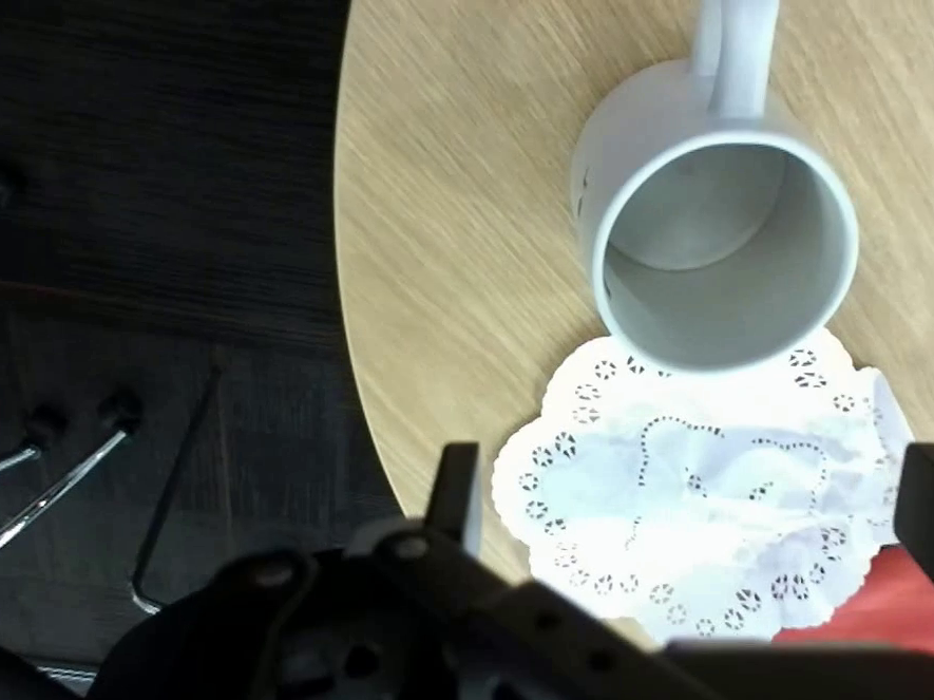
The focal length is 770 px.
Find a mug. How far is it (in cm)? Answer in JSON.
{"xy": [710, 196], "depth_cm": 34.4}
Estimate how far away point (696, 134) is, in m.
0.233
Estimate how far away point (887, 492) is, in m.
0.411
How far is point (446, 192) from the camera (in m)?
0.349
